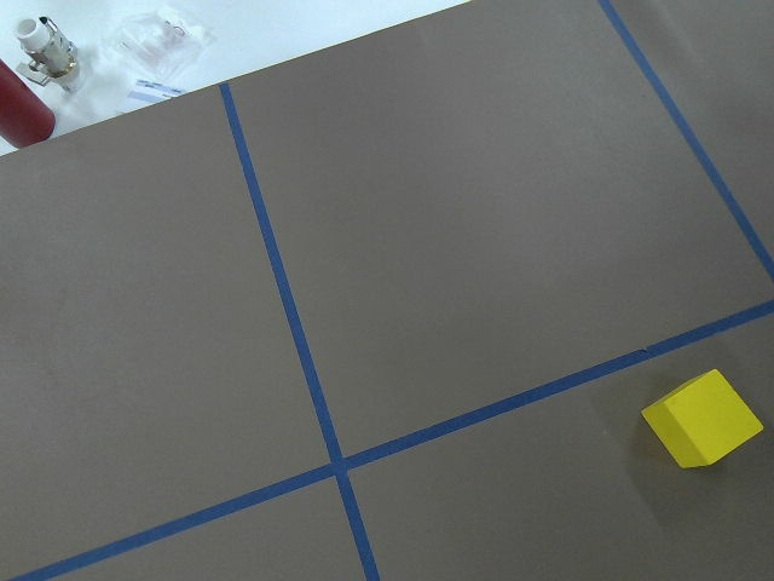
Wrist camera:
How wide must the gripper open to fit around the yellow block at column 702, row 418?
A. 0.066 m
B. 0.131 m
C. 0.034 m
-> A
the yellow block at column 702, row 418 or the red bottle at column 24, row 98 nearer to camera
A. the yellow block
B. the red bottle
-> A
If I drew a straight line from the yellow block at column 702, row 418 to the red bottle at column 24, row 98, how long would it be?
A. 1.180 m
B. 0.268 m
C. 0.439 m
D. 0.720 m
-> D
